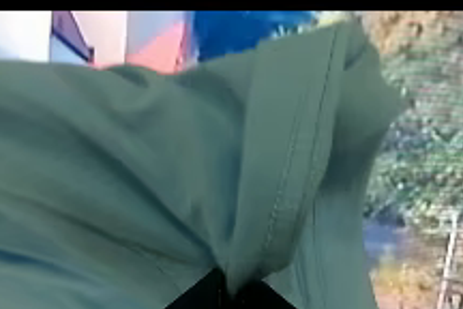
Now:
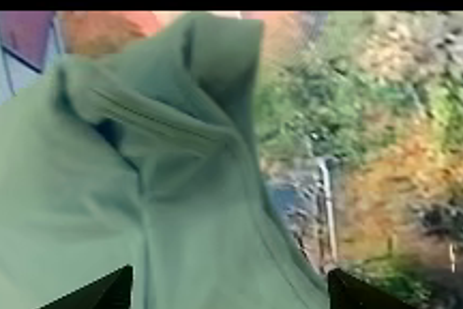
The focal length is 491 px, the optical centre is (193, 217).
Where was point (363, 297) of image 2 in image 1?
on the gripper
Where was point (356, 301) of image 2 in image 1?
on the gripper
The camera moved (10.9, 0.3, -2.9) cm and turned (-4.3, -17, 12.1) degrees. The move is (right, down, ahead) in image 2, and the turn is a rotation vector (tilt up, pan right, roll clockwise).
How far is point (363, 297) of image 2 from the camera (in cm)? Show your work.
Match in image 1: it moves with the camera, so can't triangulate
Depth ≈ 13.9 cm
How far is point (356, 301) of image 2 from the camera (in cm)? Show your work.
Match in image 1: it moves with the camera, so can't triangulate
Depth ≈ 13.8 cm
